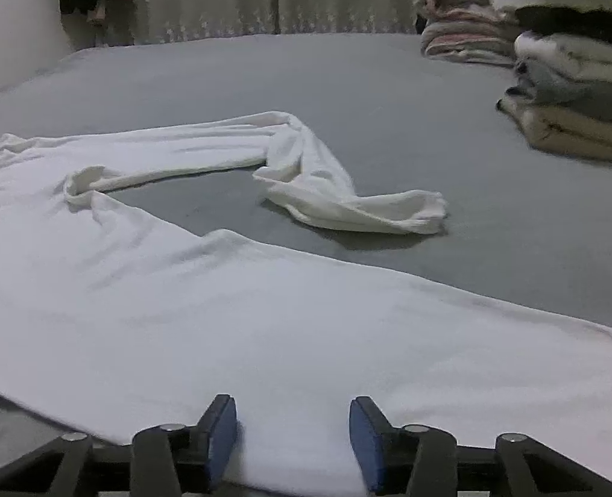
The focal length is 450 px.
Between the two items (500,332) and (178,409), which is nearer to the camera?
(178,409)

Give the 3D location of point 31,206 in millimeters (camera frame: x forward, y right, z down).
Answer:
(341, -238, -43)

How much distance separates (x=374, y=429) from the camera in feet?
0.325

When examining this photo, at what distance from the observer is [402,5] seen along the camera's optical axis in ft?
7.154

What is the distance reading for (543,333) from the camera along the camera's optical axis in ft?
0.607

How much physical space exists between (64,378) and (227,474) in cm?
9.3

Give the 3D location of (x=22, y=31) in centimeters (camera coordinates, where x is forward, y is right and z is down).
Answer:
(193.4, -154.6, -127.3)

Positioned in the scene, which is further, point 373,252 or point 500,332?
point 373,252

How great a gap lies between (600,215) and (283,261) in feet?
0.811

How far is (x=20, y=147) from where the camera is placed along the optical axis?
488 millimetres

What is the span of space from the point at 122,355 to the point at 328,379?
0.094 metres

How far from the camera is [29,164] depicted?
439mm

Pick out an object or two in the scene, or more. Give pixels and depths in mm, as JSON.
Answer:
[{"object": "grey bed", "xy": [498, 221], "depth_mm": 283}]

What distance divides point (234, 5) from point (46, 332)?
2.592m

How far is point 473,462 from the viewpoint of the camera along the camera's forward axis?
0.082 meters

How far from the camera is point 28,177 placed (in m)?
0.403

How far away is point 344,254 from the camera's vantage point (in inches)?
9.94

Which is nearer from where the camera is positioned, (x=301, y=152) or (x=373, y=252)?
(x=373, y=252)
